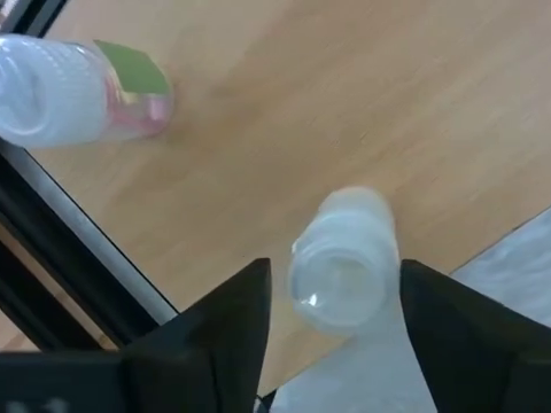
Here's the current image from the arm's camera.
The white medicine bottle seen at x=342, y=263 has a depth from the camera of 0.106 meters.
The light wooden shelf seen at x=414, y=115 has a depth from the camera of 0.160 meters.
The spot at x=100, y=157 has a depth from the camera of 0.201 meters.
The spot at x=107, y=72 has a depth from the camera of 0.133 meters.
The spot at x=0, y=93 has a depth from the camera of 0.116 meters.
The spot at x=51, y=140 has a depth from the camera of 0.122 meters.
